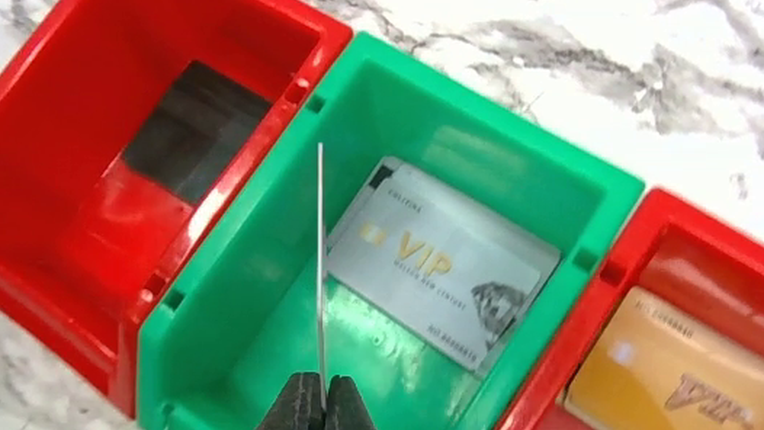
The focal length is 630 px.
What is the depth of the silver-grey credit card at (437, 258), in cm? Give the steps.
True size ≈ 6.5 cm
Edges: (396, 320), (474, 203)
Apparent size = √((474 - 396)² + (320 - 203)²) = 141 px
Distance from the camera = focal length × true size / apparent size = 630 × 6.5 / 141 = 29.0 cm
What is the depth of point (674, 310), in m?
0.258
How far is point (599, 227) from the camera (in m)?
0.209
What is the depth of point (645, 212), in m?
0.205
